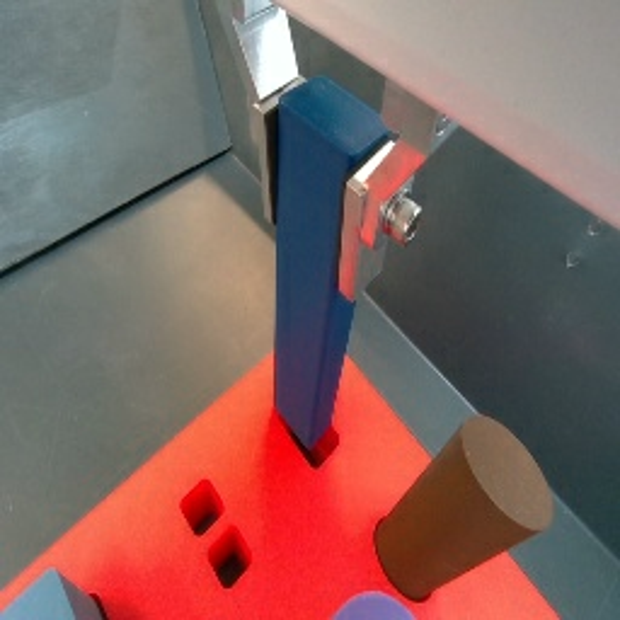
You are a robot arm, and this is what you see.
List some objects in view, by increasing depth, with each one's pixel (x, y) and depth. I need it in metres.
brown cylinder: [483, 495]; 0.125 m
red board with holes: [231, 519]; 0.202 m

